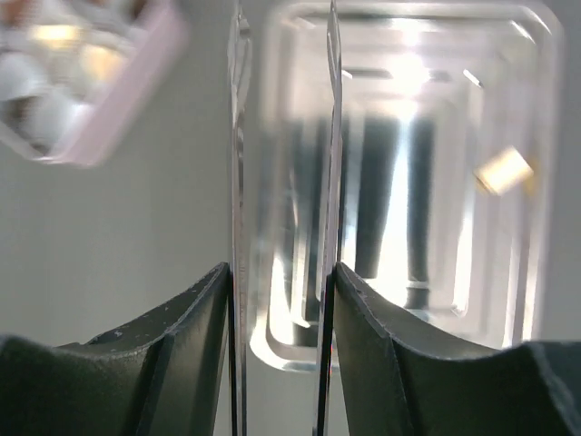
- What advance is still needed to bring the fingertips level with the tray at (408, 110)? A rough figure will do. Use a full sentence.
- The along-axis distance from the fingertips to the tray at (408, 110) works out to 209 millimetres.
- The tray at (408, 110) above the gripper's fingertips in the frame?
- Yes.
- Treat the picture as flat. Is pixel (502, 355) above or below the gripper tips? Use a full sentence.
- Pixel (502, 355) appears below the gripper tips in the picture.
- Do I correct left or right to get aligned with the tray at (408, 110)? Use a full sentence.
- Relative to the gripper, the tray at (408, 110) is on the right.
